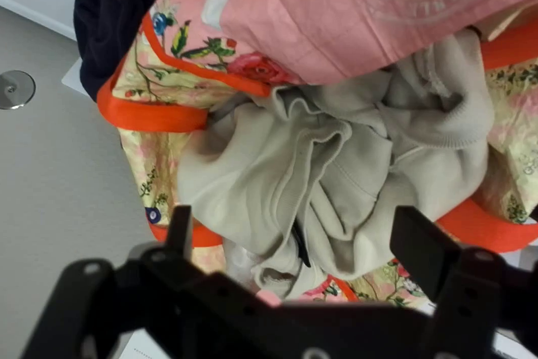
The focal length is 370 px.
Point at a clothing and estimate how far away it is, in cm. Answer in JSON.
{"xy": [322, 155], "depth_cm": 29.3}
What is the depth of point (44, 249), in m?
0.703
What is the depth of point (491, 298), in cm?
8.8
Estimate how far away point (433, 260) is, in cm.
12.9
